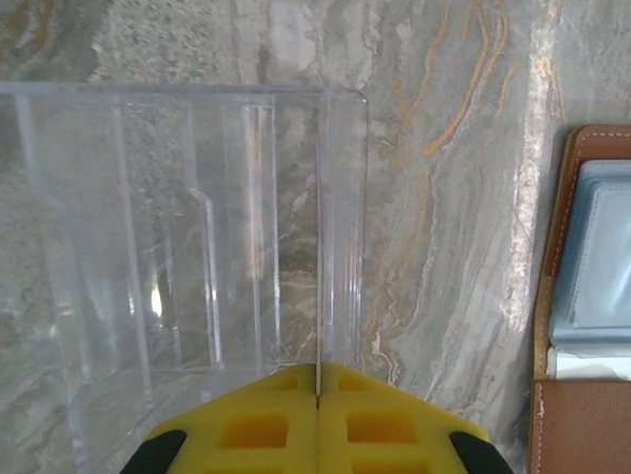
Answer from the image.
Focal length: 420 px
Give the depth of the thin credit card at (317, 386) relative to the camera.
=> Maybe 3.1 inches.
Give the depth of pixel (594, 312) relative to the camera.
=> Maybe 6.2 inches.
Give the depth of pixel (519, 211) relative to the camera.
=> Maybe 6.3 inches.
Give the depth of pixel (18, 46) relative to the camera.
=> Maybe 5.3 inches.
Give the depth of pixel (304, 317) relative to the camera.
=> Maybe 6.5 inches.
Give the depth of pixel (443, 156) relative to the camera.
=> Maybe 6.0 inches.
